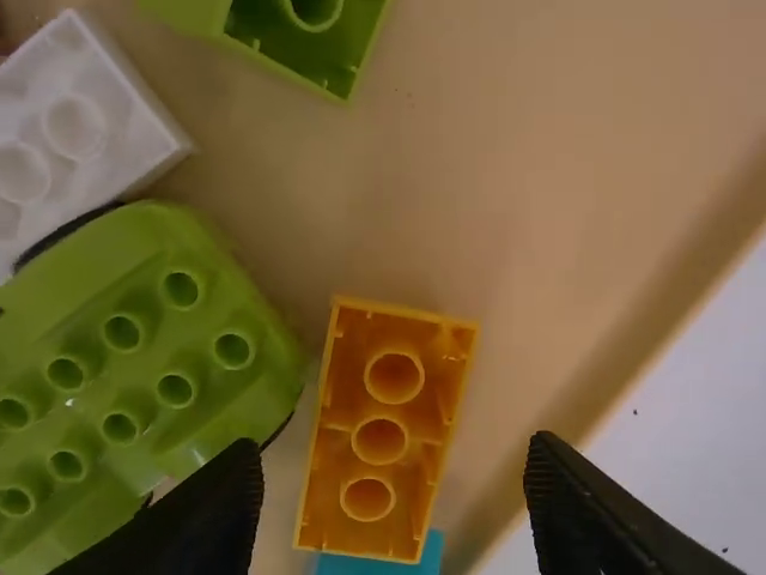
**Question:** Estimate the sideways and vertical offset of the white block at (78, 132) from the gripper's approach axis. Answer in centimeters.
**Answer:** The alignment correction needed for the white block at (78, 132) in the gripper's own frame is 6.5 centimeters left and 6.0 centimeters up.

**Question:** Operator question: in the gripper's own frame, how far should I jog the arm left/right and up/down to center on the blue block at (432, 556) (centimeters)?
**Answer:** To center the blue block at (432, 556) on the tool axis, the gripper moves 1.0 centimeters right and 4.6 centimeters down.

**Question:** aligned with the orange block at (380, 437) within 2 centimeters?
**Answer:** Yes.

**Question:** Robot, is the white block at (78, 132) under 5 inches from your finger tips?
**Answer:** Yes.

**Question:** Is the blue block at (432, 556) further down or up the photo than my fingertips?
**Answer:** The blue block at (432, 556) is further down in the photo.

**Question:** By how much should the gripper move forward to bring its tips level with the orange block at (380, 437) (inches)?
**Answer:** Approximately 0.6 inches.

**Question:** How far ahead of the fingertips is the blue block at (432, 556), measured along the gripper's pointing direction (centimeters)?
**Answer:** Looks like 1.1 centimeters.

